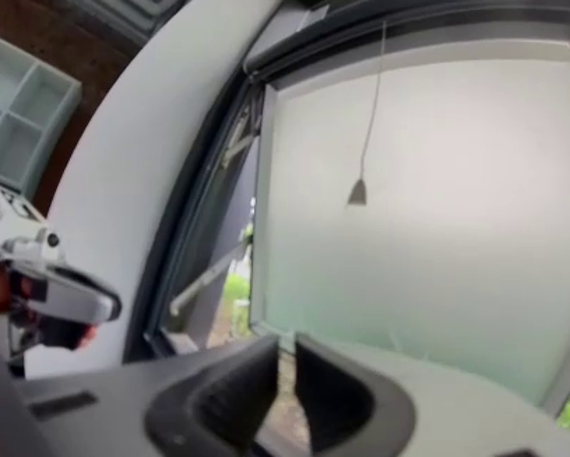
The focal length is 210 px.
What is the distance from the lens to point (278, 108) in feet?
2.02

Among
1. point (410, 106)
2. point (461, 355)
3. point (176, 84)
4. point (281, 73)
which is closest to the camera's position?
point (461, 355)

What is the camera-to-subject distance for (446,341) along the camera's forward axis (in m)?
0.32

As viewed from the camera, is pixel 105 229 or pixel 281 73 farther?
pixel 281 73

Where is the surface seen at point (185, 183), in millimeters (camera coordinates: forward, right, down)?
(483, -245, -111)

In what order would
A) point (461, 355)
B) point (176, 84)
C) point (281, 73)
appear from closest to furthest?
point (461, 355)
point (176, 84)
point (281, 73)

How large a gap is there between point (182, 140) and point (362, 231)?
1.653 feet

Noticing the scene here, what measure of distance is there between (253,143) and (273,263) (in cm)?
36.6

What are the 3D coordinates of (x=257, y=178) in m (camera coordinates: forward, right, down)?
(0.599, -0.079, -0.147)

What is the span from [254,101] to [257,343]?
0.65m

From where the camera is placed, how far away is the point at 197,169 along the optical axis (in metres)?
0.50

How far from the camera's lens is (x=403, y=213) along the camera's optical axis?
39.1cm

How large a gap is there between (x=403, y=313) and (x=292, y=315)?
0.30 meters

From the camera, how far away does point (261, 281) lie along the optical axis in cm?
63.8

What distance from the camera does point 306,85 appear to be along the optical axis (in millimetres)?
539

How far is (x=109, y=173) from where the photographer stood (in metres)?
0.38

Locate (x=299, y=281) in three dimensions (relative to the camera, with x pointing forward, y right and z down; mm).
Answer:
(558, 40, 144)

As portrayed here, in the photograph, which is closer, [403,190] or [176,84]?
[403,190]

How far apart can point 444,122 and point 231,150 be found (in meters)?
0.50

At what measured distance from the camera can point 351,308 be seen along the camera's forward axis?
0.46 m

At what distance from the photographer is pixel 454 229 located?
0.33 m

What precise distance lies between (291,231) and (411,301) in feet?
1.12

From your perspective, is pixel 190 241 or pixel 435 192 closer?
pixel 435 192
